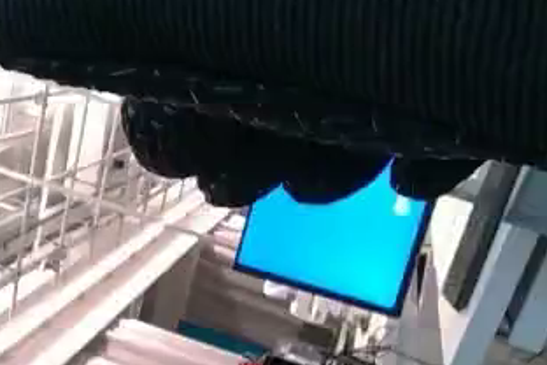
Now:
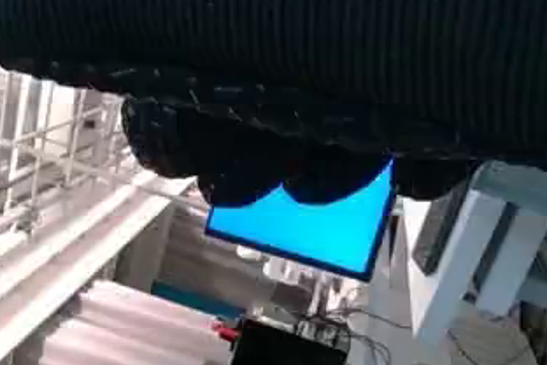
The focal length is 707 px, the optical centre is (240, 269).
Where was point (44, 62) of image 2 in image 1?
on the gripper
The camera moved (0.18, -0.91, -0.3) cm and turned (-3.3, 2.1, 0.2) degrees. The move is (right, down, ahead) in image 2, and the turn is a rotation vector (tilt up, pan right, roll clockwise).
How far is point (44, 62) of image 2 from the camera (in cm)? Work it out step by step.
Match in image 1: it moves with the camera, so can't triangulate
Depth: about 8.0 cm
